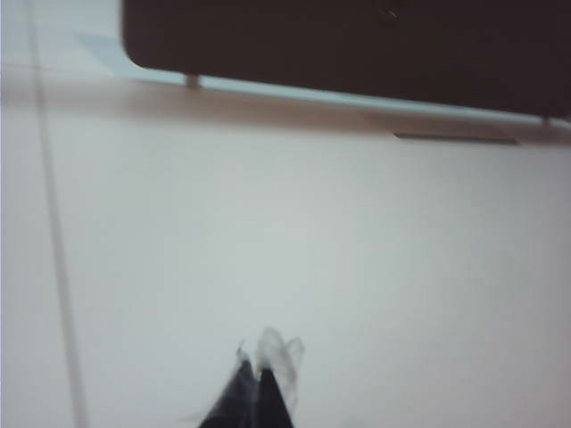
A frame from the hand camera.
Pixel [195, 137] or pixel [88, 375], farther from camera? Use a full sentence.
As for pixel [195, 137] and pixel [88, 375], the farther away is pixel [195, 137].
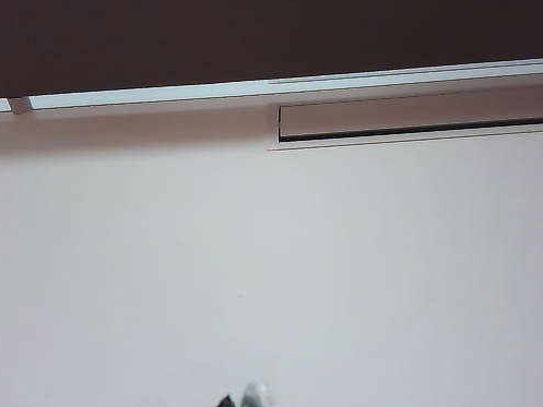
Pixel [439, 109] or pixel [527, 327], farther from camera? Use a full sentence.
As for pixel [439, 109] and pixel [527, 327], the farther away is pixel [439, 109].
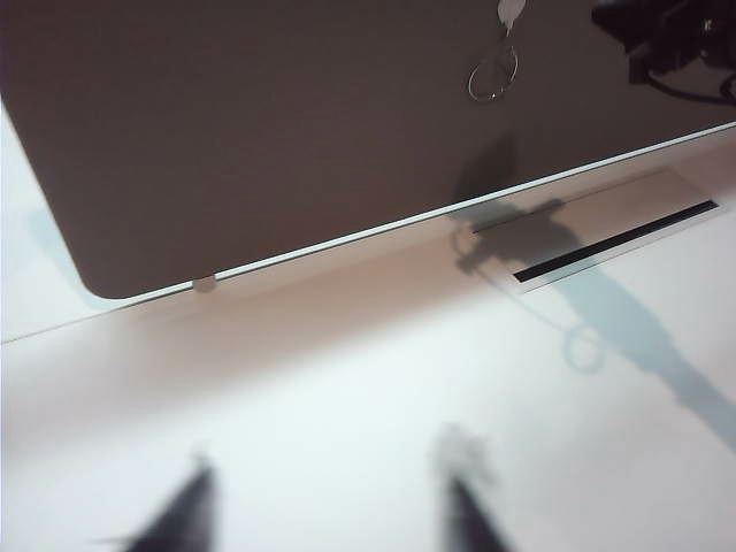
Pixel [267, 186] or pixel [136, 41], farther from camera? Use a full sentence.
As for pixel [267, 186] and pixel [136, 41], the farther away is pixel [267, 186].
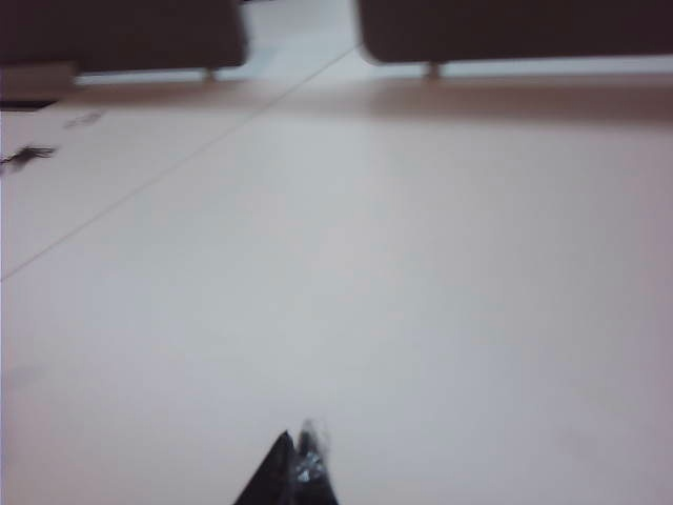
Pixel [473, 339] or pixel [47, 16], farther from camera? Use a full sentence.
As for pixel [473, 339] and pixel [47, 16], the farther away is pixel [47, 16].
